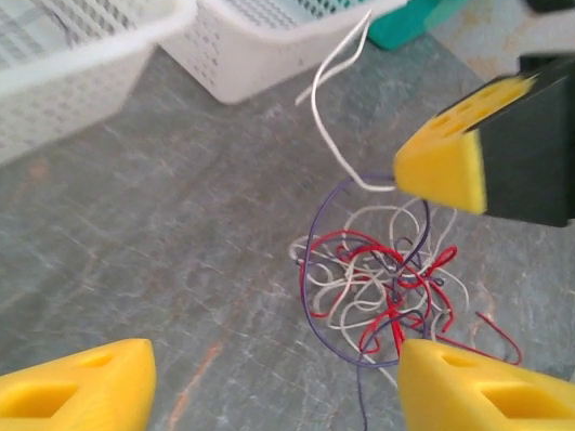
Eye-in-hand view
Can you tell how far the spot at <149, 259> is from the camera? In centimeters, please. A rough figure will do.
27
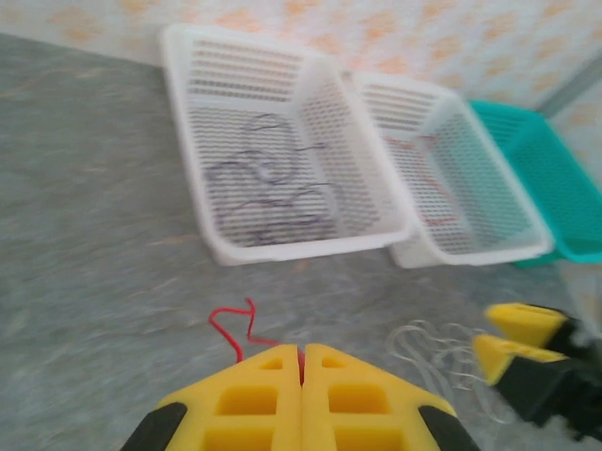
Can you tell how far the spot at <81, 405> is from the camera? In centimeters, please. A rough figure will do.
32
